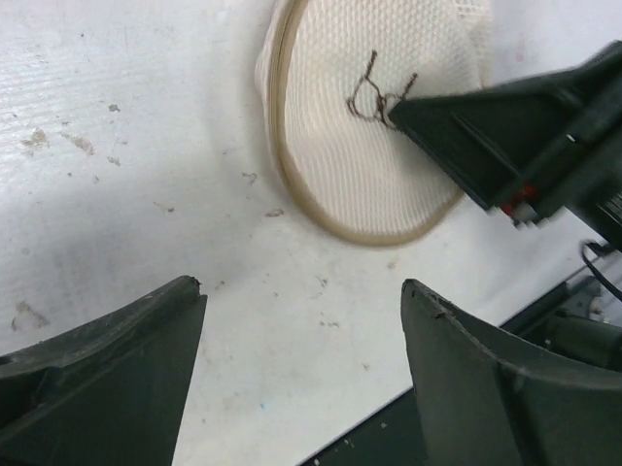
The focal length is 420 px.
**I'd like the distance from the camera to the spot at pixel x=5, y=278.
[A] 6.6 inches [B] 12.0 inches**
A

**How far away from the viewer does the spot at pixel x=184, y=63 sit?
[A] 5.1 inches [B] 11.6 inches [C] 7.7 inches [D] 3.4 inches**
C

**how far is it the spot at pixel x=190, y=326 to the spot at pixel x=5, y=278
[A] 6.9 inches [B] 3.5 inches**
B

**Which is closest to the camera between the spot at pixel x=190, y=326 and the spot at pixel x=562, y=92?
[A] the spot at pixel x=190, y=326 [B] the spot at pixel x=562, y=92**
A

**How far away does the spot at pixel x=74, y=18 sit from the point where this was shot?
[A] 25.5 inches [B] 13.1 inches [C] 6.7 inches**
C

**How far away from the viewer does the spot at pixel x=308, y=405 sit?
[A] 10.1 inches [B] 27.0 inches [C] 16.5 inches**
A

